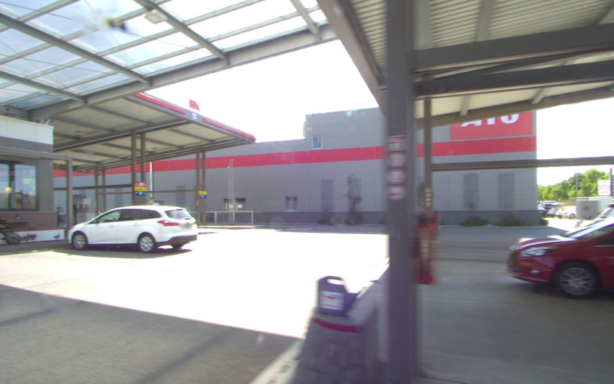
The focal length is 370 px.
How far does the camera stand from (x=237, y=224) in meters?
28.0

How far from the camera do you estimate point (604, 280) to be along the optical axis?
594cm

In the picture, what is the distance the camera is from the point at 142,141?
22299 mm

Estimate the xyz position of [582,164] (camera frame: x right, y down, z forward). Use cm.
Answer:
(638, -61, 835)

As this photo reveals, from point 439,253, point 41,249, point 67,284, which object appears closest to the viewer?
point 439,253

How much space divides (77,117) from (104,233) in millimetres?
10564

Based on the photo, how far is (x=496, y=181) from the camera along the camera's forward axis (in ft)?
87.0

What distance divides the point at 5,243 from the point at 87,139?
12.1m

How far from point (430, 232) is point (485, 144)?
1084 inches

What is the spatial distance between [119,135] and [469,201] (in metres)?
24.1

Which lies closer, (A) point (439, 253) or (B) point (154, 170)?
(A) point (439, 253)

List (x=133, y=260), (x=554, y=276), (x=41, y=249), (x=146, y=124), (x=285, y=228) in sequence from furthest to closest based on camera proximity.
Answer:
(x=285, y=228), (x=146, y=124), (x=41, y=249), (x=133, y=260), (x=554, y=276)

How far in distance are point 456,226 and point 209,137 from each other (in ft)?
62.2

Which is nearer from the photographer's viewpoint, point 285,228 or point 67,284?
point 67,284

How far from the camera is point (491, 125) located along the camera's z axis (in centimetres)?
2679

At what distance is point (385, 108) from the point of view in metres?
2.64

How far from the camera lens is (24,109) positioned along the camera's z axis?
46.5 feet

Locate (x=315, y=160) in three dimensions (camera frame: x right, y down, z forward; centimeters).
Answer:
(72, -258, 3146)

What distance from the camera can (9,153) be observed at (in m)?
13.4

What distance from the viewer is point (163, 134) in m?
24.6

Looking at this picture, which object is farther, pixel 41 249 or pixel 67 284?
pixel 41 249

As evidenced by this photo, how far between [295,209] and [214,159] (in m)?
9.34

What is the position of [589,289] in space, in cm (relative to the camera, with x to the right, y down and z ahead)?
(473, 156, 595)
